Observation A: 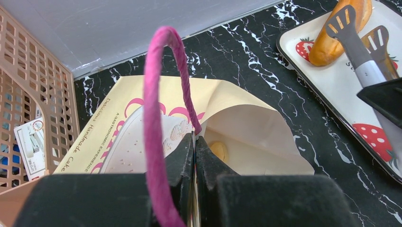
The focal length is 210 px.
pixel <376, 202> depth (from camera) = 0.296 m
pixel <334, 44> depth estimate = 0.364 m
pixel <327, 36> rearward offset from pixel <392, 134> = 0.176 m
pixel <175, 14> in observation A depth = 0.444 m
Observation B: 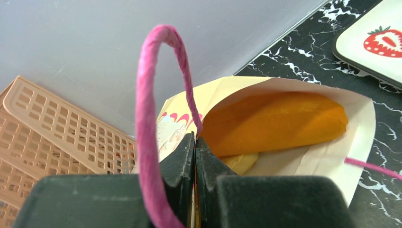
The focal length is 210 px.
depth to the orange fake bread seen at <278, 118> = 0.176 m
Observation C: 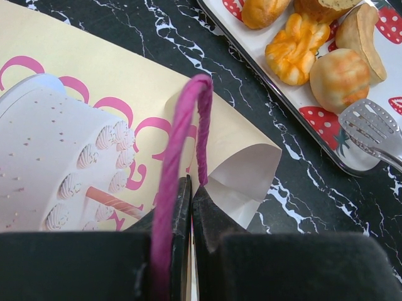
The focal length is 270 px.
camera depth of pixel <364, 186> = 0.363 m
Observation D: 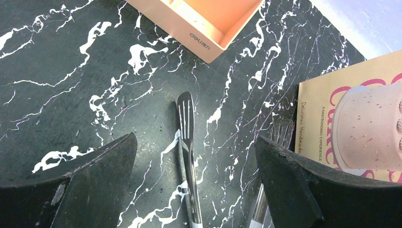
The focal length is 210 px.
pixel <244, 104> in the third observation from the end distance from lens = 0.175 m
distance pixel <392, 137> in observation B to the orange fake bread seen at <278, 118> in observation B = 0.186 m
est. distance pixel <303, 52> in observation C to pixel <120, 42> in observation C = 0.233 m
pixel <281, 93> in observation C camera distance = 0.346 m
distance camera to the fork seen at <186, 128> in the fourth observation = 0.259 m
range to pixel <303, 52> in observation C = 0.353 m
